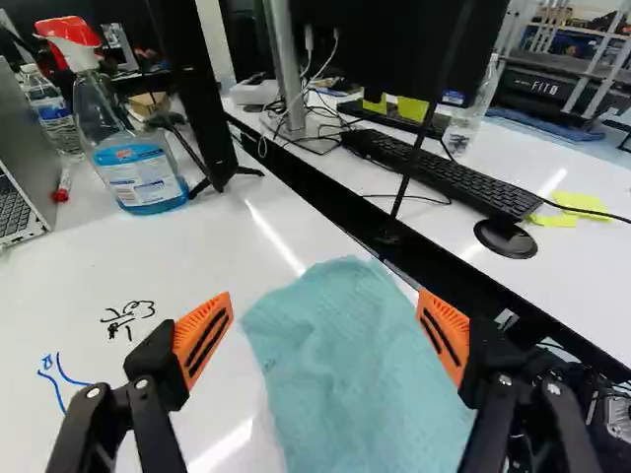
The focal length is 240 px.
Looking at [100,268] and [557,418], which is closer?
[557,418]

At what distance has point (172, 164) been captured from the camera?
1.292 ft

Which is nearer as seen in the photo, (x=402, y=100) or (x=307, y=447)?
(x=307, y=447)

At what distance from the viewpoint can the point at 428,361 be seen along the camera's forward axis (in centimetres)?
21.8

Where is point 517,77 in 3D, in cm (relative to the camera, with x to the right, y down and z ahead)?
(244.4, -212.6, 291.6)

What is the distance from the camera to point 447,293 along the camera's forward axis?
33.3 centimetres

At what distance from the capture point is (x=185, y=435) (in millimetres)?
201

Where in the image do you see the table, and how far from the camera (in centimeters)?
[198,267], 33.4 centimeters

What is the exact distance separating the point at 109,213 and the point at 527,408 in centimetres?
58.8

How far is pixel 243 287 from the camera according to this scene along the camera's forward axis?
1.019 ft

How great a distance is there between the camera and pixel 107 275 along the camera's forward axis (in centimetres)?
32.3

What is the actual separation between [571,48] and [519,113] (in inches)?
39.72

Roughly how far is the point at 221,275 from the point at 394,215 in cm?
27.7

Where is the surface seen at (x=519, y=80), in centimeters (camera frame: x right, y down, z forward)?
(246.5, -208.5, 291.1)

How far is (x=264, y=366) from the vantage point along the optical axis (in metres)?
0.24

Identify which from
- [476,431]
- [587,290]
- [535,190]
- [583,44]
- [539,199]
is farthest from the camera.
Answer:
[583,44]

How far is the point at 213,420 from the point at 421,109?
0.59 metres

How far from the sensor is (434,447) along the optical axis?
173mm
